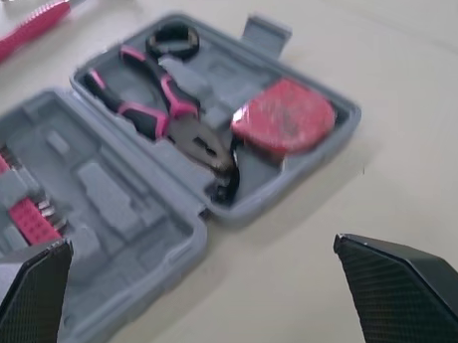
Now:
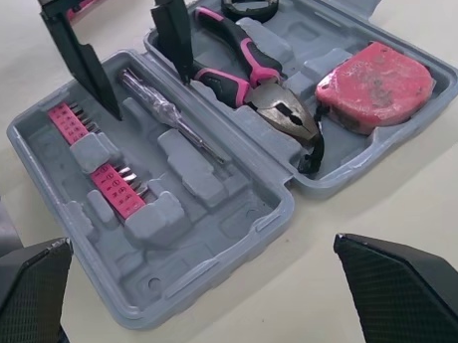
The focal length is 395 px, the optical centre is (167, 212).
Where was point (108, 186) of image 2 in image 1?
[25, 222]
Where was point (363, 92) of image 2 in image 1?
[273, 125]
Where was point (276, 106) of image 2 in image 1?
[193, 140]
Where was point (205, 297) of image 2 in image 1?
[122, 333]
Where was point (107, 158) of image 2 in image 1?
[25, 193]
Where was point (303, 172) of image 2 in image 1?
[216, 202]
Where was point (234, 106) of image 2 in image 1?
[153, 141]
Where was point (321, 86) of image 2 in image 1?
[235, 121]
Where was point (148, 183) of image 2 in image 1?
[68, 217]
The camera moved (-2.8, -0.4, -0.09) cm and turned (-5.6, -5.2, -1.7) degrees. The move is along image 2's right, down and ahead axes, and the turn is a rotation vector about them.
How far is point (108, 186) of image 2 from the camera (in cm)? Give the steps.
Same point in image 1: (25, 222)
Lens distortion: small
Without the rotation = (25, 222) rotated by (5.6, 5.2, 1.7) degrees = (64, 180)
Disparity in x = 64 - 108 = -44 px
Pixels from centre = 64 - 167 = -103 px
Depth = (focal length × move right - pixels from centre × move ahead) / disparity = (395 × (-2.8) - (-103) × (-0.09)) / (-44) = (-1106 - 9.27) / (-44) = -1115.27 / (-44) = 25.3 cm
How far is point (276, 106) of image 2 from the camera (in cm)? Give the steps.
Same point in image 1: (193, 140)
Lens distortion: small
Without the rotation = (193, 140) rotated by (5.6, 5.2, 1.7) degrees = (233, 100)
Disparity in x = 233 - 276 = -43 px
Pixels from centre = 233 - 167 = 66 px
Depth = (focal length × move right - pixels from centre × move ahead) / disparity = (395 × (-2.8) - 66 × (-0.09)) / (-43) = (-1106 - (-5.94)) / (-43) = -1100.06 / (-43) = 25.6 cm
